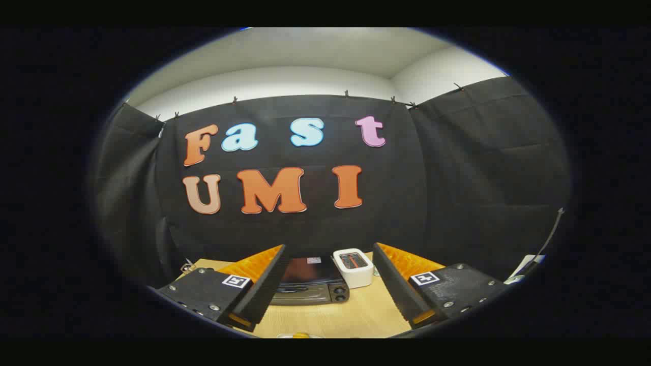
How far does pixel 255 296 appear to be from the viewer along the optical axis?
6.8cm

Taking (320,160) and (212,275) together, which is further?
(320,160)

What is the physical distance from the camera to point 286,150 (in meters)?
0.861

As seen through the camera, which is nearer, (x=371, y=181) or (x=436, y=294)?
(x=436, y=294)

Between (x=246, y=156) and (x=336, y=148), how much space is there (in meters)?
0.507

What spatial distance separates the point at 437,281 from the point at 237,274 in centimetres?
12.2

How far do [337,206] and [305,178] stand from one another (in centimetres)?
24.9

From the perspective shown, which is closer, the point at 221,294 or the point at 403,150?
the point at 221,294

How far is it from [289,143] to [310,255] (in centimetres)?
74.8

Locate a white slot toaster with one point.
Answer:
[353, 267]

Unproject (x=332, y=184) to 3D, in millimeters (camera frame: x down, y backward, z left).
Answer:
(-35, -910, -20)

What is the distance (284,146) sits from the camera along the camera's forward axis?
0.860 meters

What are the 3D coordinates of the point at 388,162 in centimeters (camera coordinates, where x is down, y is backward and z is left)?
(-18.9, -96.5, -36.9)

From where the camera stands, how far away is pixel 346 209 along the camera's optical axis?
0.928 metres

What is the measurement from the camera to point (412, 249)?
1016 millimetres

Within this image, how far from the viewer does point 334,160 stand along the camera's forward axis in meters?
0.908

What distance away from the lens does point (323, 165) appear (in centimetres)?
89.8

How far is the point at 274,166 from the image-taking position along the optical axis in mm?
853

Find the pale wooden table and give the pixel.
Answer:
(356, 317)
